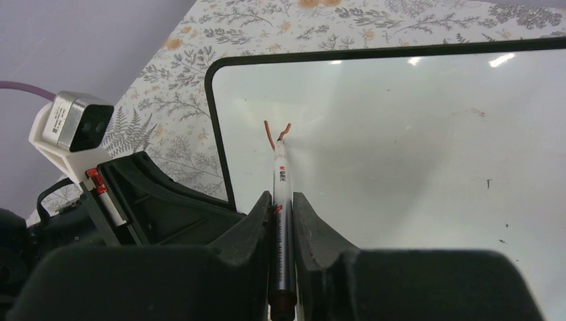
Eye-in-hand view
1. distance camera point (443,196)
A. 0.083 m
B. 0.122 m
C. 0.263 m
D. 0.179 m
D
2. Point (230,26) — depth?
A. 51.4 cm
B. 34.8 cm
A
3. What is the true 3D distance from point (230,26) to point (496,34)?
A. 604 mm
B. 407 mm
B
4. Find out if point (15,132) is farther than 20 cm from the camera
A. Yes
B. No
A
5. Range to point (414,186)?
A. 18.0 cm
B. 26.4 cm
A
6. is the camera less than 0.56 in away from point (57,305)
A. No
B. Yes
A
